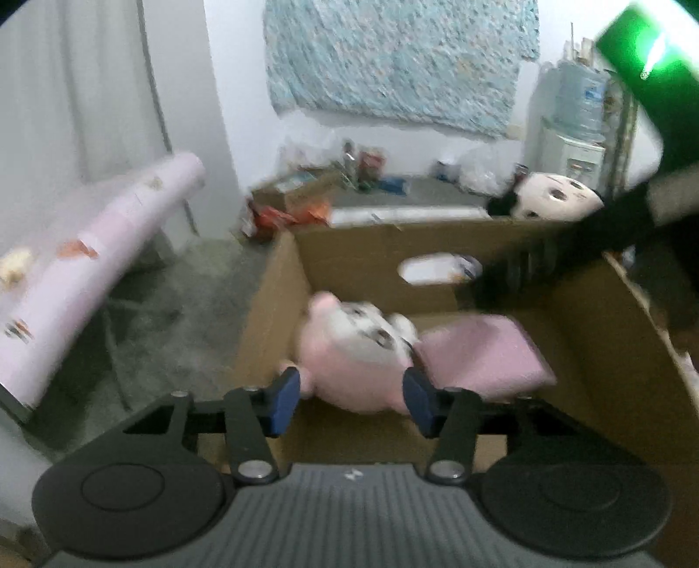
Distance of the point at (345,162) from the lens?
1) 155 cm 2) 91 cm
1) 155 cm
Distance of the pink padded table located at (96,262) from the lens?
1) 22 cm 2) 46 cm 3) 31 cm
2) 46 cm
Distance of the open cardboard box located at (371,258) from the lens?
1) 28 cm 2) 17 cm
1) 28 cm
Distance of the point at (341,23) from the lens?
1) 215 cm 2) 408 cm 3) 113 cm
3) 113 cm
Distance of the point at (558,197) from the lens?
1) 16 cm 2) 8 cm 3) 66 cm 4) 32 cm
4) 32 cm
